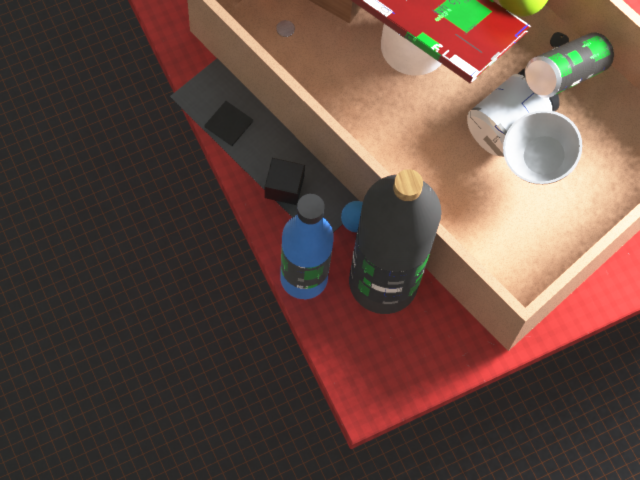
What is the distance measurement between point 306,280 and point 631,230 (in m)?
0.408

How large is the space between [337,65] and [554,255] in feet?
1.253

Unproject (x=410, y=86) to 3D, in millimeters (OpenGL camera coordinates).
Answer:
(120, 203, -1881)

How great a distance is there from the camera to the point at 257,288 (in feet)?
8.141

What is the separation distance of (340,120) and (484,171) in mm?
199

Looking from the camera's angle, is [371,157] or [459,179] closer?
[371,157]

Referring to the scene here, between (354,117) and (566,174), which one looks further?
(354,117)

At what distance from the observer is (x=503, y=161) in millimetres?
1847

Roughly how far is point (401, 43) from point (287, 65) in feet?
0.531

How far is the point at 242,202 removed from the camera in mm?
1814

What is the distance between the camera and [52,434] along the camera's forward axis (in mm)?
2373

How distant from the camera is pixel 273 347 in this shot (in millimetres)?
2444

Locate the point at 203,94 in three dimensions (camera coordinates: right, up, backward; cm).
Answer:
(-15.3, 19.1, -186.5)

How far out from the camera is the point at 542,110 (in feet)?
5.830

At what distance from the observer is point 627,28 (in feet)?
5.963

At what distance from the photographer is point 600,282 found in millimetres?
1795

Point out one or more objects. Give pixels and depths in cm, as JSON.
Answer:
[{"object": "can", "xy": [569, 64], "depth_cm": 176.1}, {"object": "bowl", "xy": [542, 147], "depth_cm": 179.5}]
